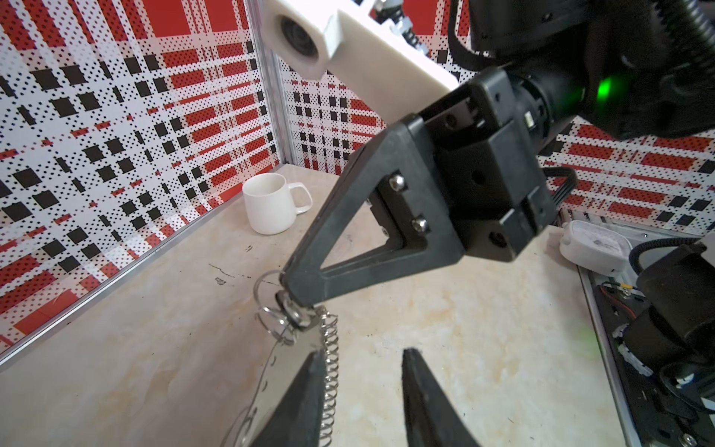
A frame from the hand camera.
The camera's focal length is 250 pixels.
(1) Compare the depth of the white mug at x=267, y=205 and the surface at x=290, y=19; which is closer to the camera? Use a full sentence.
Solution: Between the white mug at x=267, y=205 and the surface at x=290, y=19, the one more in the foreground is the surface at x=290, y=19.
(2) whats closer to the camera the surface at x=578, y=314 or the surface at x=166, y=62
Use a full sentence.
Solution: Looking at the surface at x=578, y=314 and the surface at x=166, y=62, the camera sits closer to the surface at x=578, y=314.
(3) What's the depth to the surface at x=207, y=411? Answer in inches. Round it. Use a full sentence.
Solution: The range from the camera to the surface at x=207, y=411 is 11 inches.
(4) The surface at x=207, y=411 and the white mug at x=267, y=205: distance? Answer in inches. Round it. Use a full sentence.
Solution: Measured point to point, the surface at x=207, y=411 and the white mug at x=267, y=205 are 11 inches apart.
